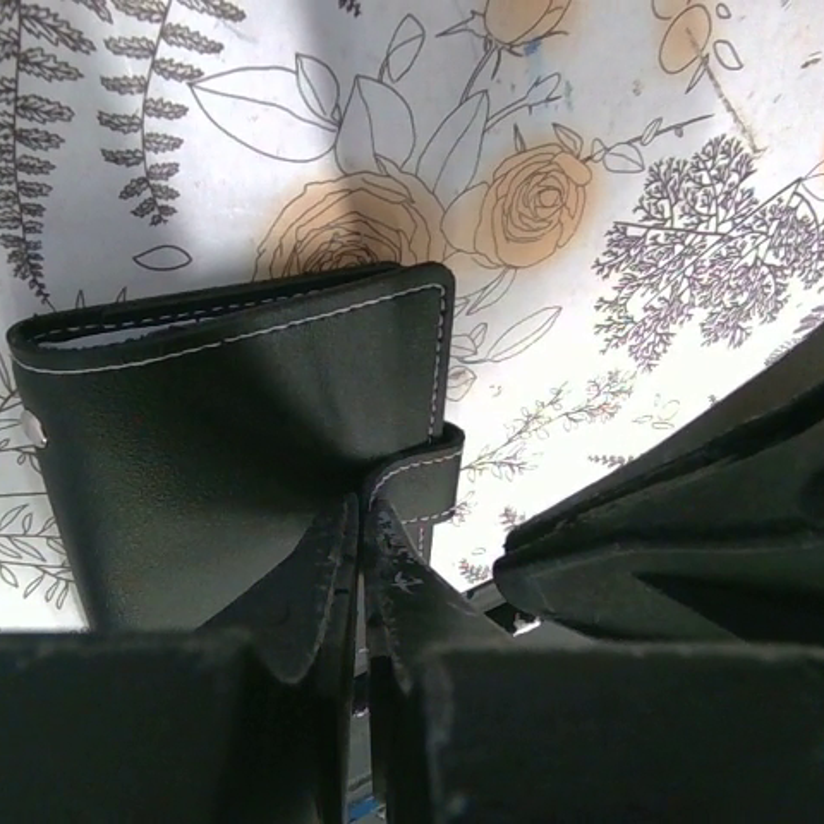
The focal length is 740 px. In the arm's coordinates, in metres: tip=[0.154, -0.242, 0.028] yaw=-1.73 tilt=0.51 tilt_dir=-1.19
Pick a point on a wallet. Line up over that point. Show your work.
Wallet: at (230, 402)
Spot straight below the gripper: (319, 456)
Offset right in the image ≈ -0.022 m
Offset up in the image ≈ 0.031 m
Image right, in the arm's axes = (cos(yaw), sin(yaw)) = (cos(-1.73), sin(-1.73)) = (-0.159, -0.987)
Image up, in the arm's axes = (-sin(yaw), cos(yaw)) = (0.987, -0.159)
Move = offset right × image right + offset up × image up = -0.022 × (-0.159, -0.987) + 0.031 × (0.987, -0.159) = (0.034, 0.017) m
Goal = tip + move = (0.154, -0.242) + (0.034, 0.017) = (0.188, -0.225) m
Distance to move = √(0.034² + 0.017²) = 0.038 m
Already lined up (within 0.02 m)? 0.038 ≥ 0.02, so no
